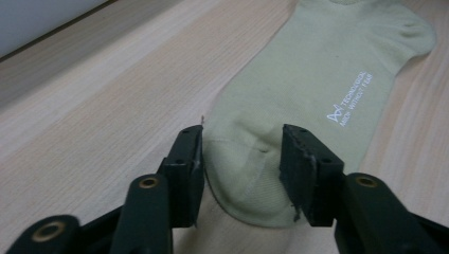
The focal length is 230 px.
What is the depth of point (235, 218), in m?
0.103
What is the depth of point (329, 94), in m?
0.137
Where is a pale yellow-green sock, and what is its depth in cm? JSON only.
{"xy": [313, 84], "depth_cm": 14.0}
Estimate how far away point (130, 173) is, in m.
0.108
